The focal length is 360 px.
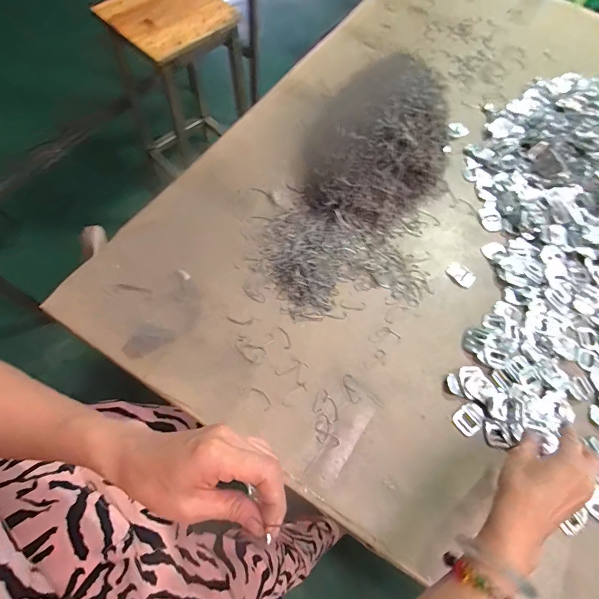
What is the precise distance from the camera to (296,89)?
0.66 metres

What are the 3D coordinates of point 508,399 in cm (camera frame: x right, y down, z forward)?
(25.7, 12.3, 44.6)

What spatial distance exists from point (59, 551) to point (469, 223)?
0.64 m

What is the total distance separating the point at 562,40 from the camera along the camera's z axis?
0.83 metres

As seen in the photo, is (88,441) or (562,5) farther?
(562,5)

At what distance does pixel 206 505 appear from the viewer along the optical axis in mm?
252

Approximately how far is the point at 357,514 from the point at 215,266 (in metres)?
0.34

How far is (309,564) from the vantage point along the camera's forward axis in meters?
0.78

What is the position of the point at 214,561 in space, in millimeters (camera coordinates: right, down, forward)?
(-122, 377, 523)

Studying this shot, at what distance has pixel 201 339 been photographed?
45.8cm

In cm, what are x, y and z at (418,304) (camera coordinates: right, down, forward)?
(16.6, 0.7, 50.5)

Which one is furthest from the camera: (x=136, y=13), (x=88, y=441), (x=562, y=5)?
(x=136, y=13)

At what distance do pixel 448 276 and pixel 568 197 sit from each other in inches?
9.51

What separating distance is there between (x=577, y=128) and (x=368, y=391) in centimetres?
56.9

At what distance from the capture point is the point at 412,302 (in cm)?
50.5

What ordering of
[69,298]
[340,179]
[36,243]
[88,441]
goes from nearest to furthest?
[88,441] < [69,298] < [340,179] < [36,243]

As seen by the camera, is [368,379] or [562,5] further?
[562,5]

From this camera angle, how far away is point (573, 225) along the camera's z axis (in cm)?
54.5

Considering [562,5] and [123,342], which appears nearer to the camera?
[123,342]

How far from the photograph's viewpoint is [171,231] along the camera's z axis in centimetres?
51.3

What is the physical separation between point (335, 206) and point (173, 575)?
534 millimetres

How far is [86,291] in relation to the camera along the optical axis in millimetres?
467

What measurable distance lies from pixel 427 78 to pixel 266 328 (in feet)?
1.39
